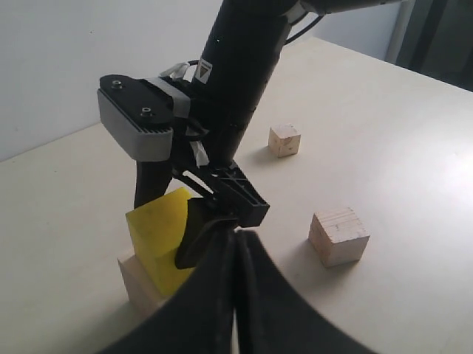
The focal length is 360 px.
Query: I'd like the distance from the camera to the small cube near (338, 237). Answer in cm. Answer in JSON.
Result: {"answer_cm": 42.7}
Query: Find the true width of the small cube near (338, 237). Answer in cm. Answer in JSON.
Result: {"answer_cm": 6.9}
